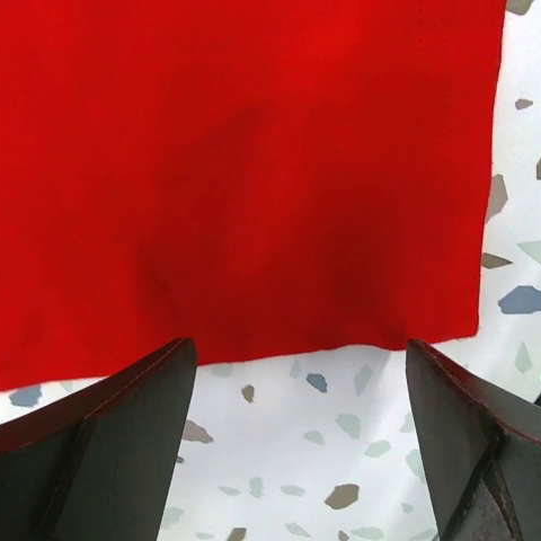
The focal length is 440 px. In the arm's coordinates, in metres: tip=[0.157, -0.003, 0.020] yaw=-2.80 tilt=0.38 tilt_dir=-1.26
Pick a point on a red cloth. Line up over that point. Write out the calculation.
Red cloth: at (247, 177)
Spot straight below the gripper: (300, 325)
Gap right in the image ≈ -0.016 m
Gap up in the image ≈ 0.054 m
Image right, in the arm's axes = (cos(yaw), sin(yaw)) = (cos(-2.80), sin(-2.80)) = (-0.942, -0.335)
Image up, in the arm's axes = (-sin(yaw), cos(yaw)) = (0.335, -0.942)
Move = gap right × image right + gap up × image up = -0.016 × (-0.942, -0.335) + 0.054 × (0.335, -0.942) = (0.033, -0.046) m
New position = tip + move = (0.157, -0.003) + (0.033, -0.046) = (0.190, -0.049) m
Length of the move = √(0.033² + (-0.046)²) = 0.057 m
Lined up to begin with (within 0.02 m)? 0.057 ≥ 0.02, so no
